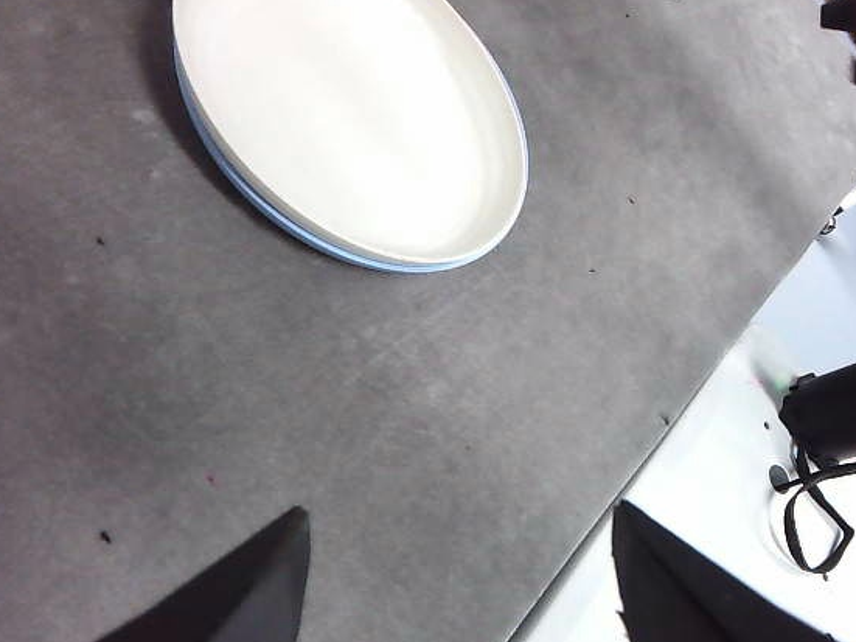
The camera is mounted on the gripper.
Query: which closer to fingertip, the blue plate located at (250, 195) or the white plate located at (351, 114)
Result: blue plate
